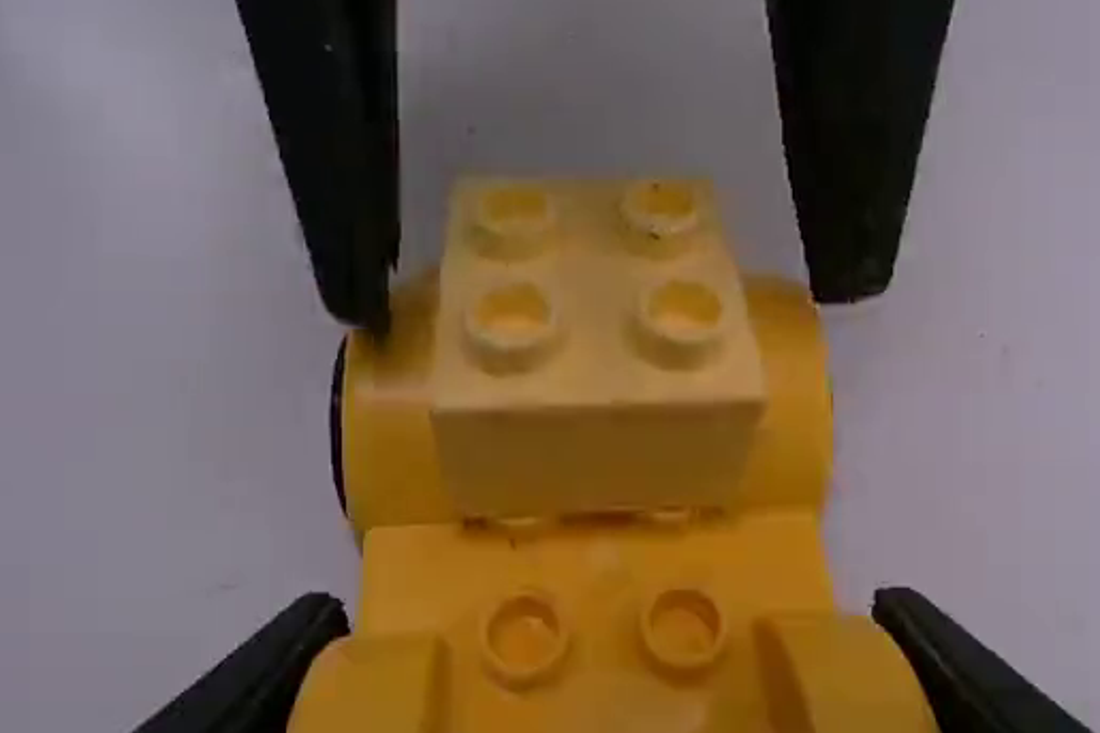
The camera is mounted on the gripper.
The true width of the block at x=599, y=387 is 1.3 in.
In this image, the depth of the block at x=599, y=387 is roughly 3.1 in.
